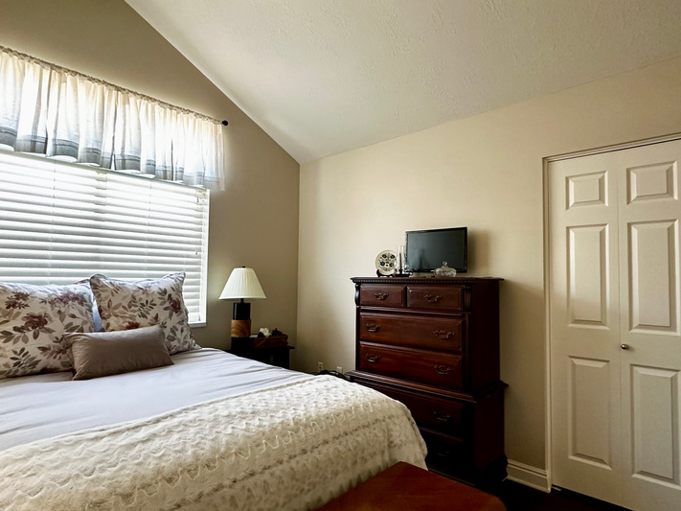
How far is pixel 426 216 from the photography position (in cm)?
287

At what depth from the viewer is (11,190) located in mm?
2484

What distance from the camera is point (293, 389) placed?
1.60m

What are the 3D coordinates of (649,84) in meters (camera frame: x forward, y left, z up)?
(1.94, -1.68, 0.92)

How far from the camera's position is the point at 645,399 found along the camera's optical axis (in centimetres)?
189

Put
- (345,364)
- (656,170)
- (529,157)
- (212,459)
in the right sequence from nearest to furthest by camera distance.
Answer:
(212,459) < (656,170) < (529,157) < (345,364)

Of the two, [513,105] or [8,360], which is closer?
[8,360]

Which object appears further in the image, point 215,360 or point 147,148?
point 147,148

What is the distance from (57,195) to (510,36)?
9.89 feet

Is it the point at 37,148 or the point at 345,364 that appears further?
the point at 345,364

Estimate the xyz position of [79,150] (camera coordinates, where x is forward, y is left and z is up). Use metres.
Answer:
(2.65, 1.73, 0.69)

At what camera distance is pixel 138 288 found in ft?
8.37

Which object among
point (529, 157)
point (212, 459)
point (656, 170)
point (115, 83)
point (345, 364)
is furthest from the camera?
point (345, 364)

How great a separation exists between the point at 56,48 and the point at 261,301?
235 cm

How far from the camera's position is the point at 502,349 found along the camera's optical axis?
2.40 m

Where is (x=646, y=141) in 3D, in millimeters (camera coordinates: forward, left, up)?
(1954, -1680, 623)

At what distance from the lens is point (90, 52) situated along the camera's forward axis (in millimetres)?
2790

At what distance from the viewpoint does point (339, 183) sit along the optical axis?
11.9ft

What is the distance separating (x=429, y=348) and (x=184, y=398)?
141 cm

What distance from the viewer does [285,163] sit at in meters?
3.94

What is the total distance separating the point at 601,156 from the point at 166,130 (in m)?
3.08

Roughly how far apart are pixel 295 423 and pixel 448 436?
126 centimetres

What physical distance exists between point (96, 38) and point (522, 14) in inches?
112
